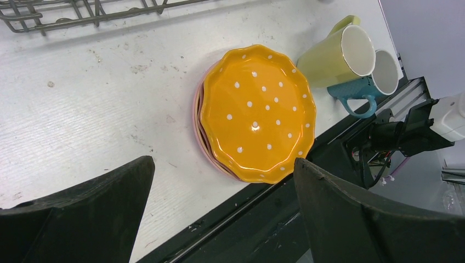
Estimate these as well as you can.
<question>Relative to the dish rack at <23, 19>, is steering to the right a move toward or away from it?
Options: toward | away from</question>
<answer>away from</answer>
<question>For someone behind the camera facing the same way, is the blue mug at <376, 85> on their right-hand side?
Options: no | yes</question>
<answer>yes</answer>
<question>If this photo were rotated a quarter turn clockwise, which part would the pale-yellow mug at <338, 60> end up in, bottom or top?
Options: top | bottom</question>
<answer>bottom</answer>
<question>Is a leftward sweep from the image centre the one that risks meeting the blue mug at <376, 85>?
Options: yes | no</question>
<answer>no</answer>
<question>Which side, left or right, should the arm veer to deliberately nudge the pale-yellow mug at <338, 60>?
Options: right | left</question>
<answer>right</answer>
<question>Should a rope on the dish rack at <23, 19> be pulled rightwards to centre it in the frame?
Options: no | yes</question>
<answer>yes</answer>
